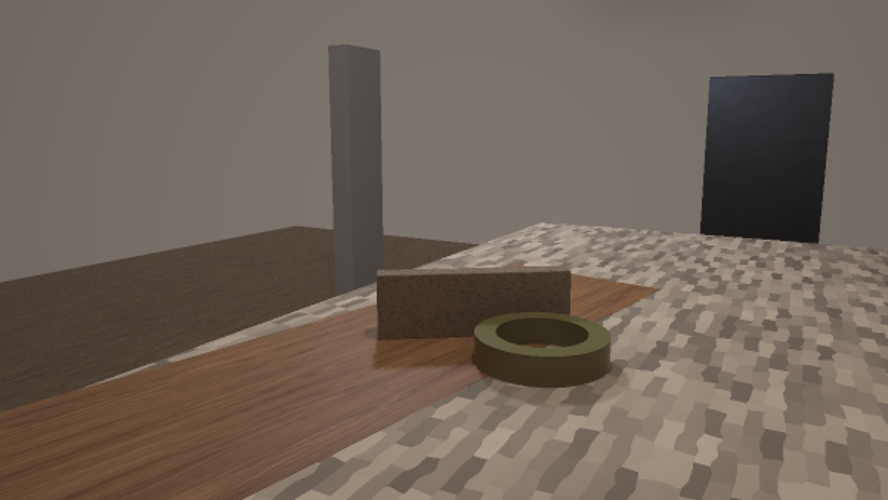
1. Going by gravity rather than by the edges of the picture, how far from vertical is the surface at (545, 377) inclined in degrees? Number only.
0
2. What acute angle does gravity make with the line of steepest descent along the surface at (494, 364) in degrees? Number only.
0
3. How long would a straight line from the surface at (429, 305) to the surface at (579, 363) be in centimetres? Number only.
15.7
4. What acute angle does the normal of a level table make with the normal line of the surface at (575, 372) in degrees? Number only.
90
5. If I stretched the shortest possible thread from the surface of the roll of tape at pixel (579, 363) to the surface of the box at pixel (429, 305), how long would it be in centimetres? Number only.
0.8
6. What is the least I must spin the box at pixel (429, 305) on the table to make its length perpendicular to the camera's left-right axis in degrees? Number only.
85
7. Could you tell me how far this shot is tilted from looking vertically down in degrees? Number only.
79
